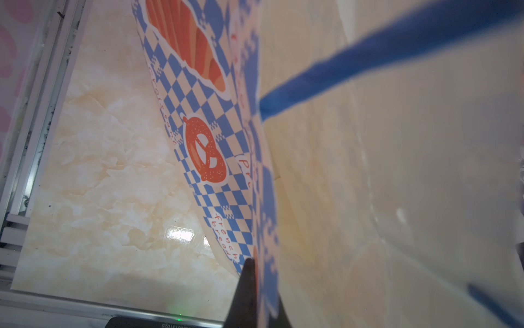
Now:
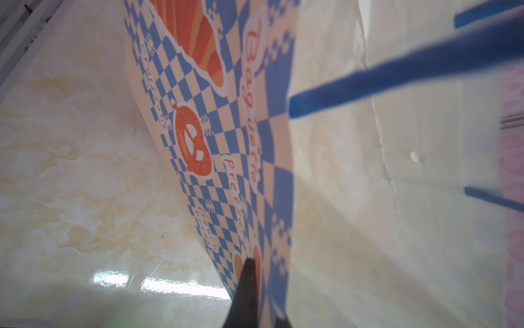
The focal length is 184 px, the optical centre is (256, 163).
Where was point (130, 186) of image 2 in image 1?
[172, 190]
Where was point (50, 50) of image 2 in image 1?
[83, 61]
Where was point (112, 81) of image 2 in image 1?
[142, 83]
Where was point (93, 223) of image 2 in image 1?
[146, 225]
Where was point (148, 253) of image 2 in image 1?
[194, 251]
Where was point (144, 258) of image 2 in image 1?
[192, 255]
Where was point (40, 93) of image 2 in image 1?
[84, 108]
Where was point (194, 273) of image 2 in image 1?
hidden
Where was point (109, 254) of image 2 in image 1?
[162, 252]
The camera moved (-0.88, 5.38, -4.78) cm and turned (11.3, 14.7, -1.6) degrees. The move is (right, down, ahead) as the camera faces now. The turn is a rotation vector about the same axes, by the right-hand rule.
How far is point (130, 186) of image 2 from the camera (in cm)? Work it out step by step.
Match in image 1: (172, 190)
Lens distortion: small
Corrected for the turn = (172, 190) rotated by (-11.3, -14.7, 1.6) degrees = (97, 234)
Parallax in y = 234 - 186 = 48 px
Pixels from centre = 234 - 163 = 71 px
Depth = (focal length * move down - pixels from centre * move ahead) / parallax = (184 * 5.38 - 71 * (-4.78)) / 48 = (989.92 - (-339.38)) / 48 = 1329.3 / 48 = 27.7 cm
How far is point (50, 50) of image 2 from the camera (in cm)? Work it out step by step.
Match in image 1: (83, 61)
Lens distortion: small, but non-square pixels can throw off triangulation
Depth ~ 25.7 cm
